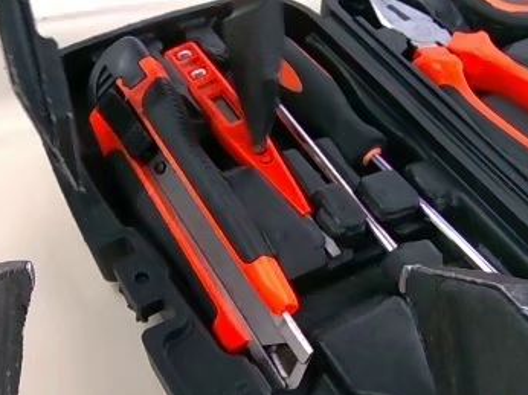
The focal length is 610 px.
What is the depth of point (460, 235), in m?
0.23
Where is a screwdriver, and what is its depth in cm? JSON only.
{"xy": [174, 186], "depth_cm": 22.2}
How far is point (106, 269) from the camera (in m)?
0.21
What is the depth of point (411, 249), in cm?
20.8
